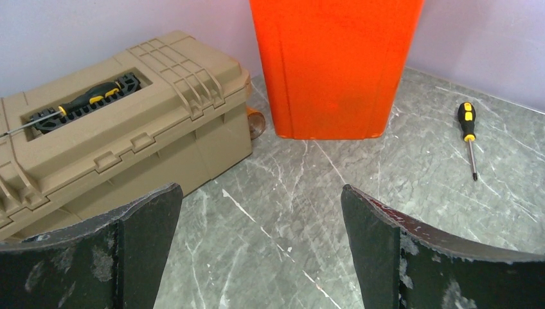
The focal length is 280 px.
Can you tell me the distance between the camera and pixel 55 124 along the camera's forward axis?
0.357 meters

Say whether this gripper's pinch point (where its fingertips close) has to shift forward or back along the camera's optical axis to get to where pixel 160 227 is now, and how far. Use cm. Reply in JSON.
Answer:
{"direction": "back", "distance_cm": 2.9}

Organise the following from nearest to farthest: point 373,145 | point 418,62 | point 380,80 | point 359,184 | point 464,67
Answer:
point 380,80, point 359,184, point 373,145, point 464,67, point 418,62

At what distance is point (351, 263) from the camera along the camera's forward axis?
40.7 centimetres

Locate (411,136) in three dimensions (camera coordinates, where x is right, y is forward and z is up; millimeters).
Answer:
(290, 572, 42)

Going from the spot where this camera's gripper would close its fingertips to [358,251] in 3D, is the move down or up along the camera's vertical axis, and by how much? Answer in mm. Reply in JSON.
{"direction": "down", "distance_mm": 24}

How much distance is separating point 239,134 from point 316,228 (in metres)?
0.216

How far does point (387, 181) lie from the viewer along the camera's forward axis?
50.1 centimetres

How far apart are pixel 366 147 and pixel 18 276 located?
56.5cm

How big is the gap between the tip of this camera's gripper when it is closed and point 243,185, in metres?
0.386

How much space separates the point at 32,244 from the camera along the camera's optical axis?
2.66 inches

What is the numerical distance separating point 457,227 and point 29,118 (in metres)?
0.653

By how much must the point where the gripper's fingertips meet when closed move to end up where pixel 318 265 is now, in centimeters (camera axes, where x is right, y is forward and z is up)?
(7.5, 26.2, -14.5)

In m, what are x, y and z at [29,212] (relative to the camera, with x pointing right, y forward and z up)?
(-0.281, 0.317, -0.064)

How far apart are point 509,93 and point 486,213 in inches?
15.53

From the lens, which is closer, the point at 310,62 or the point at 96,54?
the point at 310,62

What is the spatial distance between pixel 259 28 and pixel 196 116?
0.172 metres

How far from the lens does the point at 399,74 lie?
47.2 centimetres

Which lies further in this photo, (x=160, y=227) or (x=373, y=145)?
(x=373, y=145)

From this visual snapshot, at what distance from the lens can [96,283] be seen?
0.077 metres

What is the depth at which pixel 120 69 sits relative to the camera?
44.3 centimetres

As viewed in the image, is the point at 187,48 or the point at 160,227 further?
the point at 187,48

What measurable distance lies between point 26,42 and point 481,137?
0.849 metres

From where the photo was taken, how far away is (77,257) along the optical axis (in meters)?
0.070

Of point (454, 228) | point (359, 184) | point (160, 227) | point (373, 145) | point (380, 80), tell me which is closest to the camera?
point (160, 227)

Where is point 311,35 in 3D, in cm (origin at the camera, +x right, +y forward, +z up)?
(6.1, 42.4, 18.5)

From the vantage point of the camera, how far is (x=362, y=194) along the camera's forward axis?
0.400 feet
